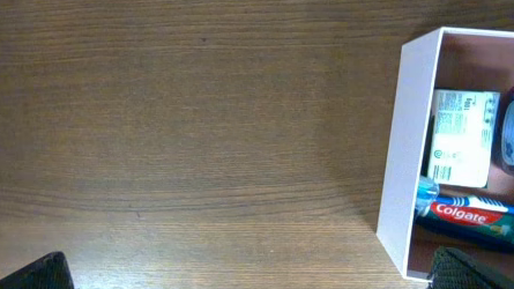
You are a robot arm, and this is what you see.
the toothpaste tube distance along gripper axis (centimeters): 20.6
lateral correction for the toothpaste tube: right
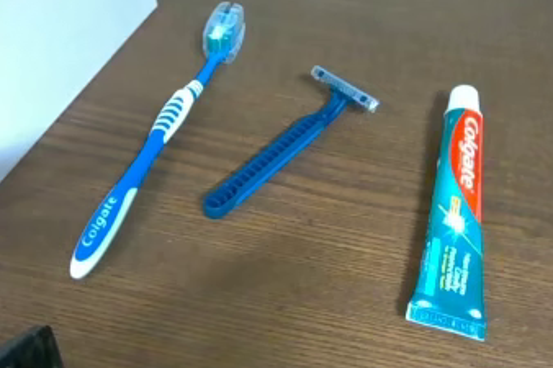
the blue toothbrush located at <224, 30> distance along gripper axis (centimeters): 25.9
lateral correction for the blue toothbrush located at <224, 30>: left
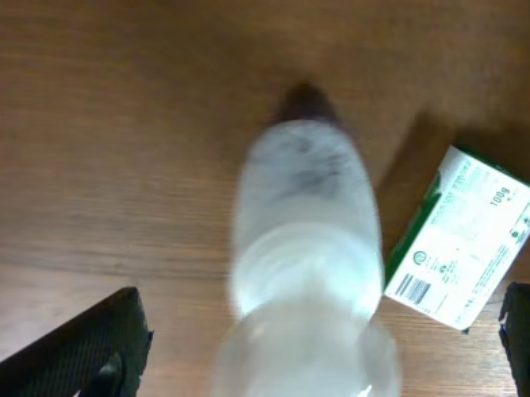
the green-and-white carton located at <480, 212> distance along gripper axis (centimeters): 11.6
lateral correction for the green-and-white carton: right
